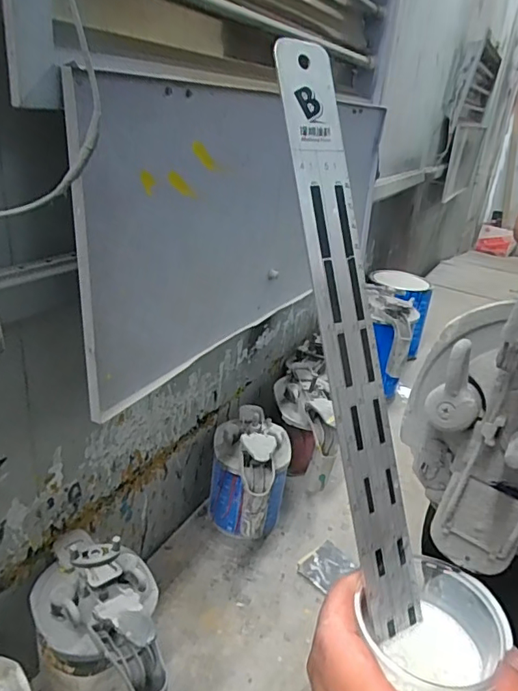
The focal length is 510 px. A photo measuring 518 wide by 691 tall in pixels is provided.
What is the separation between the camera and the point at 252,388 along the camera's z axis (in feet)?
2.765

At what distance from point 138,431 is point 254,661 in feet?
0.944

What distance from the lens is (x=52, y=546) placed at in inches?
19.89

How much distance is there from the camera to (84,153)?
0.258m

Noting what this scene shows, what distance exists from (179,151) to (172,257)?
8.9 centimetres

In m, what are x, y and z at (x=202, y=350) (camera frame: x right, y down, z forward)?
(-0.058, 0.005, 0.522)

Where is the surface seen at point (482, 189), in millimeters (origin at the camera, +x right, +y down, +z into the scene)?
(995, -697, 2267)

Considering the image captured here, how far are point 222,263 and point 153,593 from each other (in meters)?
0.331

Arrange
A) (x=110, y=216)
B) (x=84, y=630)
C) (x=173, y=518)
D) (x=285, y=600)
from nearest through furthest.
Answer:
1. (x=110, y=216)
2. (x=84, y=630)
3. (x=285, y=600)
4. (x=173, y=518)

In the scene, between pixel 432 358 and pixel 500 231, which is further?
pixel 500 231

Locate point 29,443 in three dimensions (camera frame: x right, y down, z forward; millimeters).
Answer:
(-203, 87, 450)

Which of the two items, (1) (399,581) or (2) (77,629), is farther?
(2) (77,629)

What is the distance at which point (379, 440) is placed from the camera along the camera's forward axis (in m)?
0.246

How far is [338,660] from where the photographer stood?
8.00 inches

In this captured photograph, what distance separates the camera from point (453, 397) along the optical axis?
0.226 metres

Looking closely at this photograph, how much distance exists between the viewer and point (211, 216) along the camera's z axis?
1.580ft

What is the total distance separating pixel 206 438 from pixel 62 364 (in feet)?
1.072

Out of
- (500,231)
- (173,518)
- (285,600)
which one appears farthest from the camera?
(500,231)

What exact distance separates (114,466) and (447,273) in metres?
1.549

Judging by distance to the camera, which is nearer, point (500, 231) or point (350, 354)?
point (350, 354)

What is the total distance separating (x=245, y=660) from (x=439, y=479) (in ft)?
1.436

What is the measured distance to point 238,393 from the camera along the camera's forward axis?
0.792 metres

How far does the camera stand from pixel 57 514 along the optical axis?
1.660 feet
